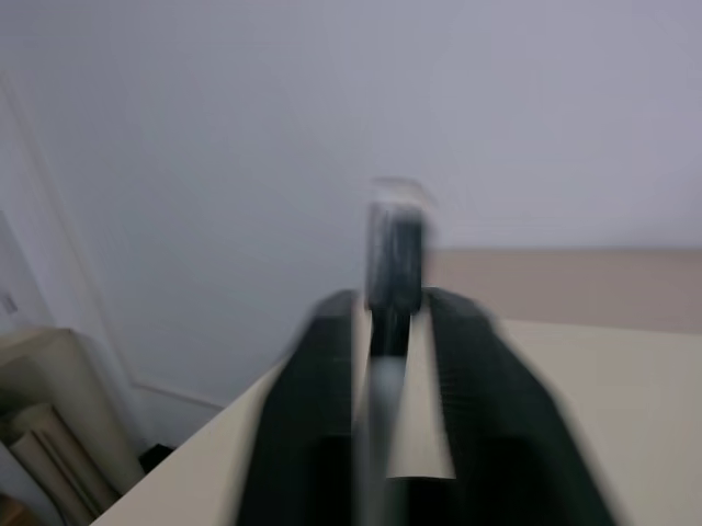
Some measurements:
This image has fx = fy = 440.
- How far away does the spot at 30,304 sit from the point where this was shot in centimetres? Number only.
= 100.4
- I need the depth offset of the spot at 119,102 relative to the point near 394,264, please. (Unit: centimetres) Number only.
= 70.0
- Tell me how far into the scene the spot at 27,439 sits, measured from the camera. (Unit: centimetres) Number only.
= 86.7
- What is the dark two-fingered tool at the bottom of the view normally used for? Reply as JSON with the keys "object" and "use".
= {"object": "gripper", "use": "grasping and holding objects"}
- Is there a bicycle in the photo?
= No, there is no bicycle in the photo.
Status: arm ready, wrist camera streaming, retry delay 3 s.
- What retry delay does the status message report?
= 3 s
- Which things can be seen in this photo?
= A pale tabletop, a plain light wall, dark gripper fingers, a blurry slim object with a dark and pale body, and some beige items at the lower left.
- Depth-wise, which is further back, the spot at 86,273 or the spot at 244,264?
= spot at 86,273
